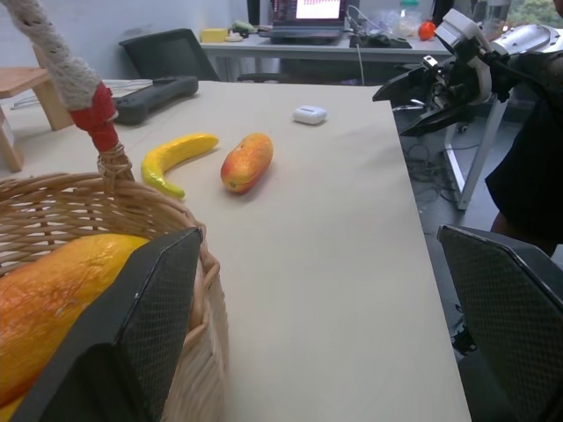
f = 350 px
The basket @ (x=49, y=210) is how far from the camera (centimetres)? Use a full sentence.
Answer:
The estimated depth of the basket @ (x=49, y=210) from the camera is 22.4cm.
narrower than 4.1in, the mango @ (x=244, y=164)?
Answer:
Yep.
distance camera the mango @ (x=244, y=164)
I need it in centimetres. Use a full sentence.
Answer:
Along the camera's viewing axis, the mango @ (x=244, y=164) is 38.7cm out.
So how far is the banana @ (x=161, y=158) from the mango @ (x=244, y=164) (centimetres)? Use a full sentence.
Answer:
Going straight from the banana @ (x=161, y=158) to the mango @ (x=244, y=164) covers 12.4cm.
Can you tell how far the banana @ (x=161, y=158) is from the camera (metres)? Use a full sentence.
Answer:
The camera sees the banana @ (x=161, y=158) at a depth of 0.439m.
